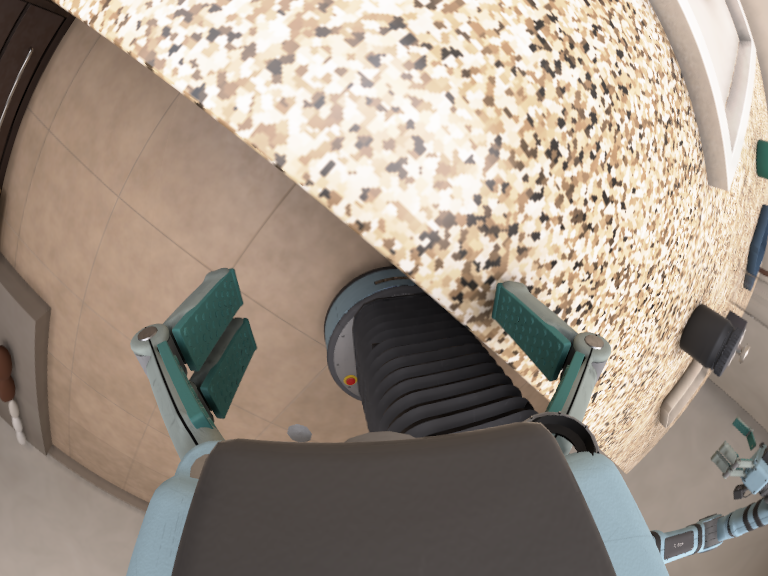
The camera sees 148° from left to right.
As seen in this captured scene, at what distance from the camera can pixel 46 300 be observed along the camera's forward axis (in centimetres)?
77.0

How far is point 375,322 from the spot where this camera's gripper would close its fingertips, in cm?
65.8

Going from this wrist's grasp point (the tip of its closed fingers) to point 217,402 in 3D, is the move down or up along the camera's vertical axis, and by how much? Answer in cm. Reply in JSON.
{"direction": "down", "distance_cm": 3.6}

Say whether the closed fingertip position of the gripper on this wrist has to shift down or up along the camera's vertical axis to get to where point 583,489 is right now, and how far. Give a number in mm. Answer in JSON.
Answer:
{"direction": "down", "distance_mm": 23}

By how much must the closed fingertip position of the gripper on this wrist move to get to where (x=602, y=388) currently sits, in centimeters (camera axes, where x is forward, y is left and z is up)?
(7.4, -20.1, -8.3)

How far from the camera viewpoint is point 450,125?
0.096 meters

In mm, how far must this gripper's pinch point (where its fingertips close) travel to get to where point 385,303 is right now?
728

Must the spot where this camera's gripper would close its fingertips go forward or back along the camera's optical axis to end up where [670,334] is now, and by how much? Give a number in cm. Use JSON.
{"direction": "forward", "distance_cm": 8.6}

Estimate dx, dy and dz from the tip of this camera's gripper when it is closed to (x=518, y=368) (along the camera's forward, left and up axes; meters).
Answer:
(0.025, -0.083, -0.040)

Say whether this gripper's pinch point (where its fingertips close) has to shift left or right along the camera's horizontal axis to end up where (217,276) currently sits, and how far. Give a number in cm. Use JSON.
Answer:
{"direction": "left", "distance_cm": 6.4}

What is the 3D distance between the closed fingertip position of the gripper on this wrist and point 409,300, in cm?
74.5

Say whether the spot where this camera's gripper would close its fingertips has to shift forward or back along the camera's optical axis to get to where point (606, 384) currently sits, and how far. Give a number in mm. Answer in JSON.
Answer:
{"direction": "forward", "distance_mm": 74}

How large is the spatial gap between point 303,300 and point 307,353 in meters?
0.247

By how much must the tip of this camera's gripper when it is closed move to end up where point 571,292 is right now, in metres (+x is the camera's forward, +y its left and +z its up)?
(0.011, -0.109, 0.005)

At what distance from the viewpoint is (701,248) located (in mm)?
178

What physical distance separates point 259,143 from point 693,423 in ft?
8.571

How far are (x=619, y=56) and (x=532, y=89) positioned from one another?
3.15 inches

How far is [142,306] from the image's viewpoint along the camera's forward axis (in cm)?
93.8

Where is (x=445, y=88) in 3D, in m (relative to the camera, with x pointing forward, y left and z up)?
(0.089, -0.022, 0.072)

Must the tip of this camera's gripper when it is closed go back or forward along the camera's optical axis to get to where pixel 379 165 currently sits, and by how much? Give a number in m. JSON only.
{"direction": "back", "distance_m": 0.036}
